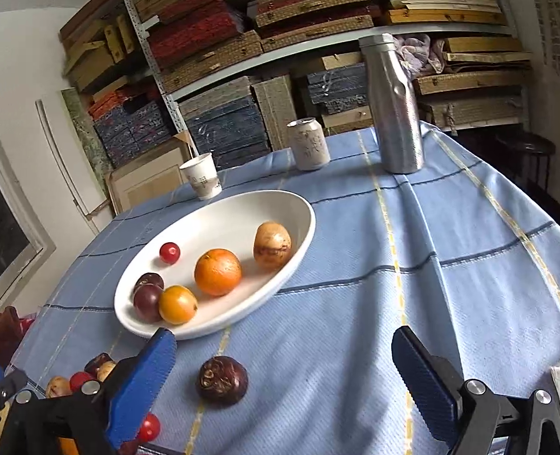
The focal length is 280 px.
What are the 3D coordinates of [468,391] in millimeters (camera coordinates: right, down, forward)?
(57, 47, 57)

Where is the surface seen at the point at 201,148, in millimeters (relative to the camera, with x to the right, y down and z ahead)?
(-429, -437, 1427)

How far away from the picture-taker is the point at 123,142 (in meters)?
1.488

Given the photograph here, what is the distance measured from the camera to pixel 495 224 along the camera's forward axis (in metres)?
0.222

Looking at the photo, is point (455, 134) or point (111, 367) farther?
point (455, 134)

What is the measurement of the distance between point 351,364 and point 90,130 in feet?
6.344

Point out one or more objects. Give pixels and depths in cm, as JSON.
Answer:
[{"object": "dark fruit", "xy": [221, 380], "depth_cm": 16.9}, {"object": "plate", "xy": [297, 211], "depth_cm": 32.7}]

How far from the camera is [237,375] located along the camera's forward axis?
17.4cm

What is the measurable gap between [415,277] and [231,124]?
4.351 ft

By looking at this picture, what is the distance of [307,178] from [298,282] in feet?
0.852

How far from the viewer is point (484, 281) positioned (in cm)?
18.0

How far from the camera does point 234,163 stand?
4.794ft

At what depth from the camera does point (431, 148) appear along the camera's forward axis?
0.410 m

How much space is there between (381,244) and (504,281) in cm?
12.8

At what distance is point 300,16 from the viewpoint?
1.003 meters

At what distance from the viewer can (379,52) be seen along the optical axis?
0.302 metres

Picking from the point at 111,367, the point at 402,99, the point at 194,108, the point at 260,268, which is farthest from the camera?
the point at 194,108

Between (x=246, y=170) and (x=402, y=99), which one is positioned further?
(x=246, y=170)
